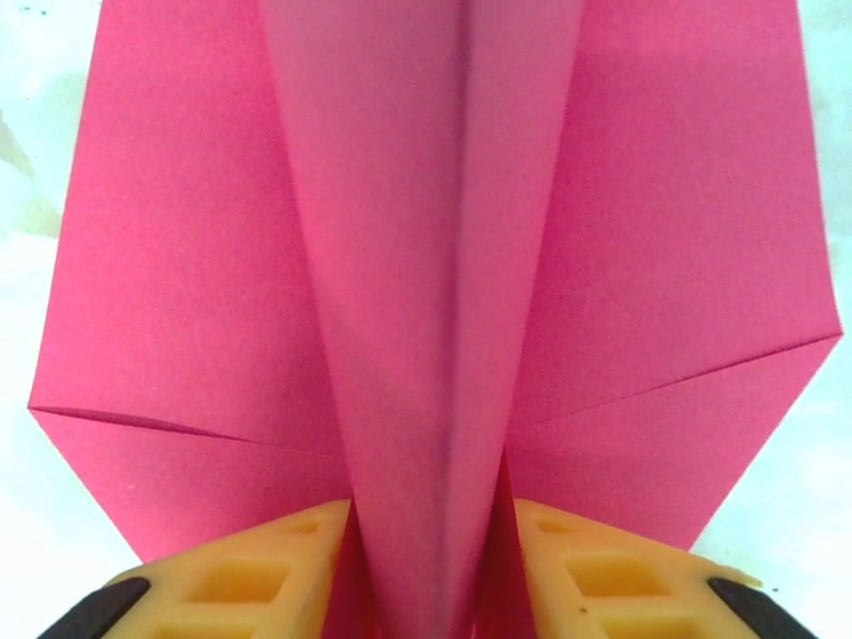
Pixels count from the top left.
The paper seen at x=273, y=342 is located four centimetres from the end effector's fingertips.
